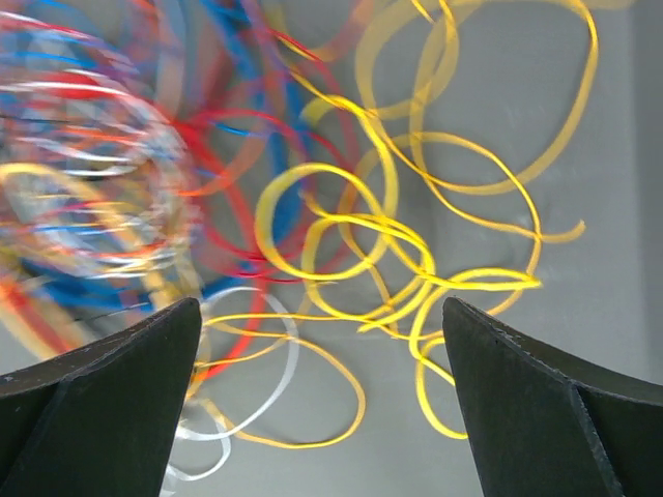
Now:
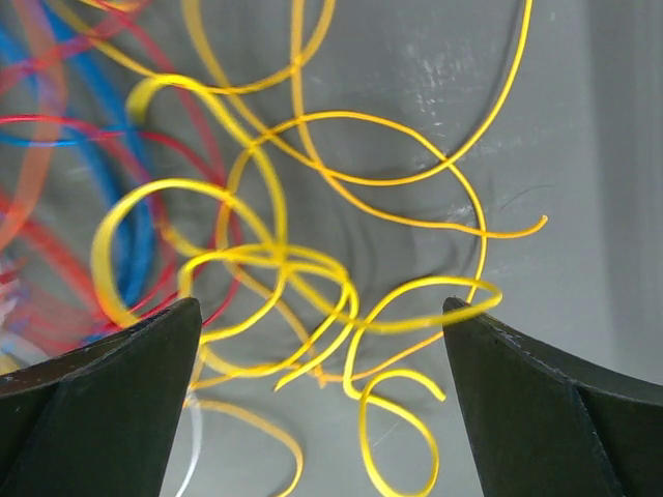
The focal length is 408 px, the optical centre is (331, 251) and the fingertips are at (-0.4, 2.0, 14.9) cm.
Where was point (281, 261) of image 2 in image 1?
[383, 227]
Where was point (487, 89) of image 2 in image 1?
[551, 132]
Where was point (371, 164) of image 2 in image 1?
[458, 174]
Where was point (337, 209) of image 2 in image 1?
[429, 203]
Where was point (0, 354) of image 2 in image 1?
[176, 274]
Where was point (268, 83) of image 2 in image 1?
[399, 111]
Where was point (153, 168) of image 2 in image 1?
[311, 156]
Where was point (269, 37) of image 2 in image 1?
[404, 80]
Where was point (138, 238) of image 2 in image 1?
[290, 201]
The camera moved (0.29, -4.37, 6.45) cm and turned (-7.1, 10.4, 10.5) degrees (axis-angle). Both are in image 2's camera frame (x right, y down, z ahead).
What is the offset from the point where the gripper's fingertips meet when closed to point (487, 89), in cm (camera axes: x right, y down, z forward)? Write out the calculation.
Same point in image 1: (551, 132)
Lens distortion: small
Corrected for the turn = (551, 132) rotated by (7.1, -10.4, -10.5) degrees = (443, 55)
Parallax in x = 443 - 487 = -44 px
Pixels from centre = 443 - 331 = 112 px
Depth = (focal length · move right - pixels from centre · move ahead) / parallax = (408 · 0.29 - 112 · 6.45) / (-44) = (118.32 - 722.4) / (-44) = -604.08 / (-44) = 13.7 cm
Right of the camera = (x - centre x) · depth / focal length = (487 - 331) · 13.7 / 408 = 5.2 cm
Down from the camera = (y - centre y) · depth / focal length = (89 - 251) · 13.7 / 408 = -5.4 cm
From the fingertips = (right, down, depth) - fingertips = (5.2, -5.4, 13.7) - (-0.4, 2.0, 14.9) = (5.6, -7.4, -1.2) cm
Between the fingers? no
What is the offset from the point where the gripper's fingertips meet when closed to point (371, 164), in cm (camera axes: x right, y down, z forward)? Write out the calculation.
Same point in image 1: (458, 174)
Lens distortion: small
Corrected for the turn = (458, 174) rotated by (7.1, -10.4, -10.5) degrees = (363, 109)
Parallax in y = 109 - 164 = -55 px
Pixels from centre = 109 - 251 = -142 px
Depth = (focal length · move down - pixels from centre · move ahead) / parallax = (408 · (-4.37) - (-142) · 6.45) / (-55) = (-1782.96 - (-915.9)) / (-55) = -867.06 / (-55) = 15.8 cm
Right of the camera = (x - centre x) · depth / focal length = (371 - 331) · 15.8 / 408 = 1.5 cm
Down from the camera = (y - centre y) · depth / focal length = (164 - 251) · 15.8 / 408 = -3.4 cm
From the fingertips = (right, down, depth) - fingertips = (1.5, -3.4, 15.8) - (-0.4, 2.0, 14.9) = (1.9, -5.4, 0.9) cm
Between the fingers? no
